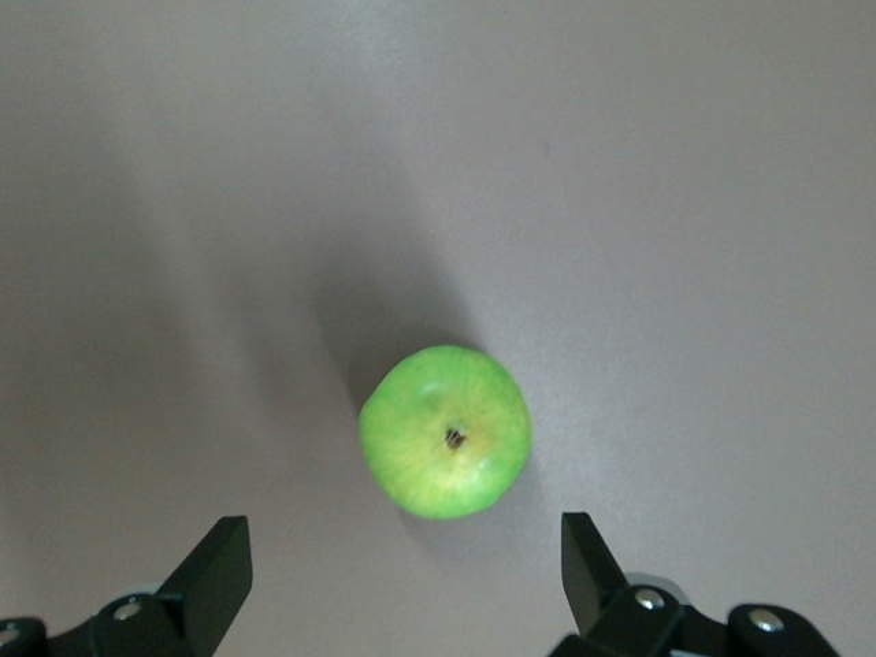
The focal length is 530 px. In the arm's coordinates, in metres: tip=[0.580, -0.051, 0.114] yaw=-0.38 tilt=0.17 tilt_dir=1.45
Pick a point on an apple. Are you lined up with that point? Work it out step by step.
Apple: at (445, 430)
Spot straight below the gripper: (419, 483)
Offset right in the picture ≈ 0.011 m
Offset up in the picture ≈ 0.022 m
Picture right, in the arm's axes = (cos(yaw), sin(yaw)) = (cos(-0.38), sin(-0.38)) = (0.929, -0.371)
Picture up, in the arm's axes = (-sin(yaw), cos(yaw)) = (0.371, 0.929)
Move = offset right × picture right + offset up × picture up = 0.011 × (0.929, -0.371) + 0.022 × (0.371, 0.929) = (0.018, 0.016) m
Goal = tip + move = (0.580, -0.051) + (0.018, 0.016) = (0.598, -0.035) m
Distance to move = √(0.018² + 0.016²) = 0.024 m
Lined up (within 0.02 m)? 0.024 ≥ 0.02, so no
